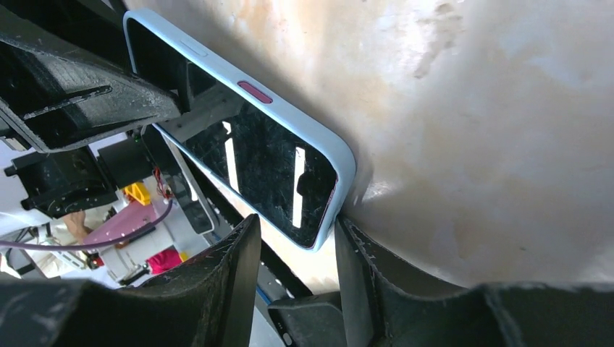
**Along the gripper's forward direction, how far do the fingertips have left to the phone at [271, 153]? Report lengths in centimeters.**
1.9 centimeters

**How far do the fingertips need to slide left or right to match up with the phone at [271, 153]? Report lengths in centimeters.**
left 1.2 centimeters

